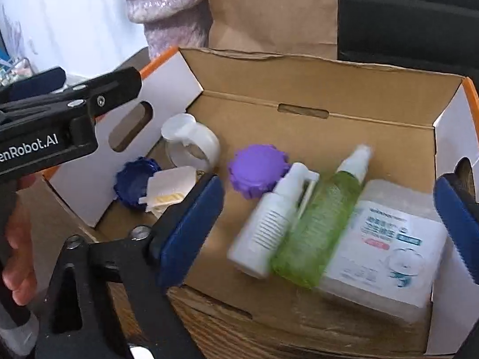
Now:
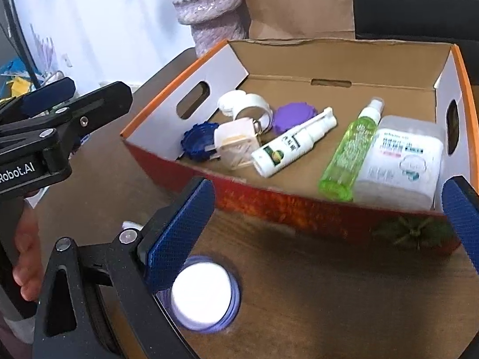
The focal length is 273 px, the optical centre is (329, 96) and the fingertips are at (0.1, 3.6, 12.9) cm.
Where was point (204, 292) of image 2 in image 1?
out of view
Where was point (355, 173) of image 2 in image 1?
[323, 264]
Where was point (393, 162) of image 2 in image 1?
[378, 257]
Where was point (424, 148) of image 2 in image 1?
[422, 238]
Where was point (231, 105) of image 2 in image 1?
[176, 136]
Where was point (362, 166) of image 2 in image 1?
[333, 255]
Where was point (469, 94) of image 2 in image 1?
out of view
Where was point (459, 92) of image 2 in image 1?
[476, 147]
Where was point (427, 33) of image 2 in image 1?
[428, 56]
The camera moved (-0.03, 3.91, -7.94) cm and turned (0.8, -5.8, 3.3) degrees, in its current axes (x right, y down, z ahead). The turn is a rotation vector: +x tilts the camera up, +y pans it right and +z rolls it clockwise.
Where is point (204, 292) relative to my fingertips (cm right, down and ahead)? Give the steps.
In image 1: out of view, so can't triangulate
Depth ≈ 15.9 cm
Right of the camera ≈ -10.0 cm
Down from the camera ≈ 15.6 cm
From the fingertips = (right, down, depth) − fingertips = (-10.0, 15.6, 15.9) − (0.1, 3.6, 12.9) = (-10.1, 12.0, 3.0) cm
Between the fingers? no
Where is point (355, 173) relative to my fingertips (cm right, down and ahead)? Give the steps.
In image 1: (323, 264)
Lens distortion: too large to triangulate
Depth ≈ 21.8 cm
Right of the camera ≈ 2.2 cm
Down from the camera ≈ 6.3 cm
From the fingertips = (right, down, depth) − fingertips = (2.2, 6.3, 21.8) − (0.1, 3.6, 12.9) = (2.1, 2.7, 8.9) cm
Between the fingers? no
